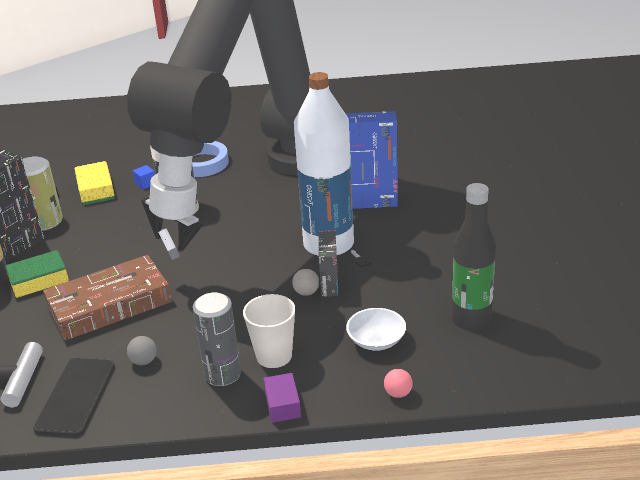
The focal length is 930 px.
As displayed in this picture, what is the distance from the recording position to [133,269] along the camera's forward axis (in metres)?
1.51

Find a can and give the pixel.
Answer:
(217, 338)

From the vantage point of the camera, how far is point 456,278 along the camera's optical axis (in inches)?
53.46

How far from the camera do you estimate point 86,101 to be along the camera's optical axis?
2.13 m

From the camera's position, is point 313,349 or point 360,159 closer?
point 313,349

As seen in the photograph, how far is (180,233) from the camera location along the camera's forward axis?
1.45 m

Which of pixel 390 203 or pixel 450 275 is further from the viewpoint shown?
pixel 390 203

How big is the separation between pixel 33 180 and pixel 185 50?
1.448 feet

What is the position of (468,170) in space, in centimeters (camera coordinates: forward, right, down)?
(177.9, 28.5, -13.3)

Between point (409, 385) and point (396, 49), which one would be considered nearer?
point (409, 385)

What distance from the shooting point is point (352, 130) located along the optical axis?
1.60 metres

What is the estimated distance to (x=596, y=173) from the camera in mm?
1744

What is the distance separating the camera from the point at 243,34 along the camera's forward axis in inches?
166.09

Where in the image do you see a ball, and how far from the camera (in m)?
(305, 282), 1.458 m

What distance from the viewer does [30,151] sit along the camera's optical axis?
6.377ft

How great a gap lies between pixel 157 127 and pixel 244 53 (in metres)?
2.77

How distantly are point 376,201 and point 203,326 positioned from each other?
530mm

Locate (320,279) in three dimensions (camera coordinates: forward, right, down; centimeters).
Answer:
(146.0, 0.1, 6.2)

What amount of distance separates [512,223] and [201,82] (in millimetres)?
628
